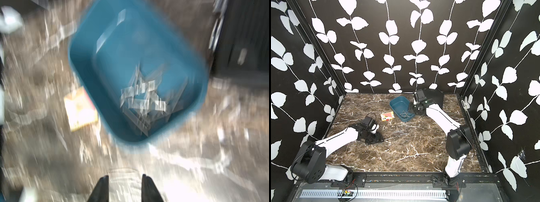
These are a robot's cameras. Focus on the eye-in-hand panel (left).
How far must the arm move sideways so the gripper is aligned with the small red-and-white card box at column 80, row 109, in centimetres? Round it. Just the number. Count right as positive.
-10
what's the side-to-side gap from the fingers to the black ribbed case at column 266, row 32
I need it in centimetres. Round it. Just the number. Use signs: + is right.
15
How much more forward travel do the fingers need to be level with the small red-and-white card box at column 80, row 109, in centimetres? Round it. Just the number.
22
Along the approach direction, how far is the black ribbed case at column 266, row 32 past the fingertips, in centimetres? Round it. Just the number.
9
